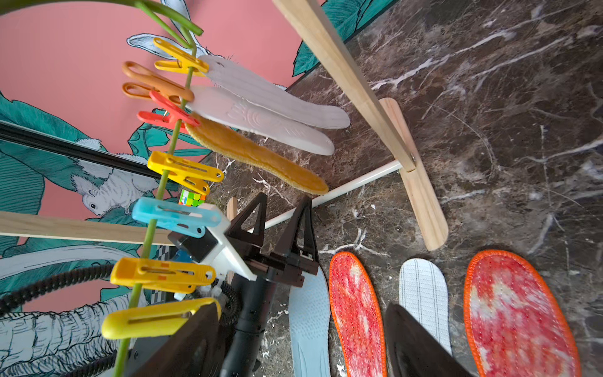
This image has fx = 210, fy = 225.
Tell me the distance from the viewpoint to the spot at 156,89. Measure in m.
0.208 metres or so.
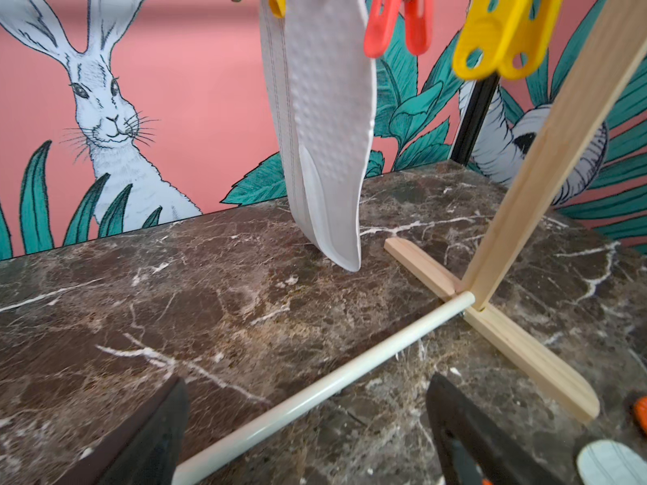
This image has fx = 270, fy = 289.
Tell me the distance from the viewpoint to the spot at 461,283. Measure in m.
0.295 metres or so.
